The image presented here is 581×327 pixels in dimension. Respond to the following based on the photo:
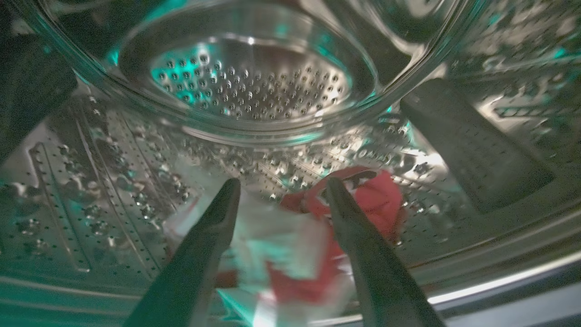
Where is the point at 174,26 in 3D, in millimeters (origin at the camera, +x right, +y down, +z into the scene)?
(-138, -159, 266)

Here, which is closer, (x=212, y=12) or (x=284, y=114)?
(x=212, y=12)

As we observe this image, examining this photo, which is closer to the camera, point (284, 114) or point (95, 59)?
point (95, 59)

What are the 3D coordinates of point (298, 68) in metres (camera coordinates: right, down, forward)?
(0.014, -0.128, 0.321)

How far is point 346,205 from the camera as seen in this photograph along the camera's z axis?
3.40 inches

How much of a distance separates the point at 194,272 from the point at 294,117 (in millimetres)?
334

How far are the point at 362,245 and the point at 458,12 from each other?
1.159 ft

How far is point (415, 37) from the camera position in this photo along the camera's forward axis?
0.977 ft

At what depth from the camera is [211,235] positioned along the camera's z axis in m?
0.071

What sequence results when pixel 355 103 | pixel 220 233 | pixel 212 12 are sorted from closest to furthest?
pixel 220 233 → pixel 212 12 → pixel 355 103

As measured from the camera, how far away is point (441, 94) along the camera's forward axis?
0.932ft

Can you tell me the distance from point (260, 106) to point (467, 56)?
0.291 m

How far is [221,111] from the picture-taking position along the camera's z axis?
1.170 feet

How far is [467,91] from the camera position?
266mm

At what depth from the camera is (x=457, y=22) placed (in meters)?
0.281

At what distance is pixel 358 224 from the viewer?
7.8 cm

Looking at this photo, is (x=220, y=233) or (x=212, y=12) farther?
(x=212, y=12)

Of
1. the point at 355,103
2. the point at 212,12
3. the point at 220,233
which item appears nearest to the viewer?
the point at 220,233

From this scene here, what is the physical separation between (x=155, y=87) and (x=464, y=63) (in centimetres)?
41.9

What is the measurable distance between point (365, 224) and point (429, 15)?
12.90 inches

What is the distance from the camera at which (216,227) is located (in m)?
0.074

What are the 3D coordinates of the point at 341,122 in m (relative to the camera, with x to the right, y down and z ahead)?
(0.084, -0.056, 0.359)

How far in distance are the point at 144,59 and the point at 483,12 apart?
1.408ft
